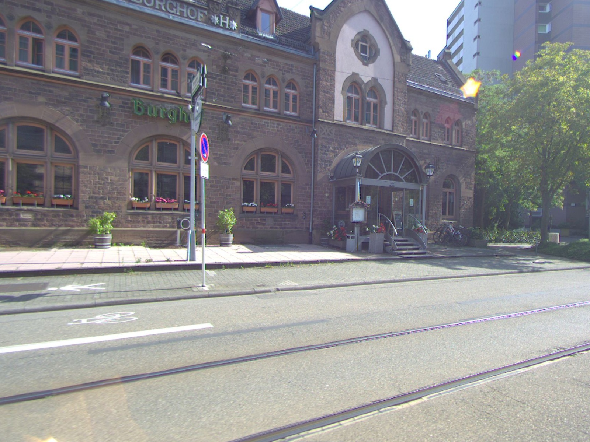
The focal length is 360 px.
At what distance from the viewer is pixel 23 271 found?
8.47 metres

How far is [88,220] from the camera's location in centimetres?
1235

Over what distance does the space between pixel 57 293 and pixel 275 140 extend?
9.99m

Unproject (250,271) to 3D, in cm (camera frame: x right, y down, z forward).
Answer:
(-118, 134, 1002)

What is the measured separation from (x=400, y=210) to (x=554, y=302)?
29.2 feet

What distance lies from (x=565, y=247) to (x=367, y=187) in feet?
33.9

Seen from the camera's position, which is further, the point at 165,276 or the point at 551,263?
the point at 551,263

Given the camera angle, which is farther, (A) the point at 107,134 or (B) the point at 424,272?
(A) the point at 107,134

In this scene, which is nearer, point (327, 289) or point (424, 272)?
point (327, 289)

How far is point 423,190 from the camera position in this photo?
19386 millimetres

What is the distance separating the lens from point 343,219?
16.6 meters

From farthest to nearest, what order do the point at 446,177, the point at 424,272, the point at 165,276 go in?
1. the point at 446,177
2. the point at 424,272
3. the point at 165,276

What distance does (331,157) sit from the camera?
16146 mm

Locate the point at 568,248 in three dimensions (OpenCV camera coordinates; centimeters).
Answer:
(1350, 127, 1698)

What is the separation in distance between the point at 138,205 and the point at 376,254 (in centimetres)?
874

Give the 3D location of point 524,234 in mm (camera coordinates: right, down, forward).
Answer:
(17951, 1040, 27143)

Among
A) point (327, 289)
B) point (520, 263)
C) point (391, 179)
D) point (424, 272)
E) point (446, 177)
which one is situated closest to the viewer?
point (327, 289)

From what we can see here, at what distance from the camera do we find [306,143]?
52.6 ft

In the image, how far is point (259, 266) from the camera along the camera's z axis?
35.6 ft

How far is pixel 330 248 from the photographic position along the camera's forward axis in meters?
14.2

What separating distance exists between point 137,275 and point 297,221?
7979mm

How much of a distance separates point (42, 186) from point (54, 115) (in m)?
2.22

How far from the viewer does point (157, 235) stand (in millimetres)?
13441
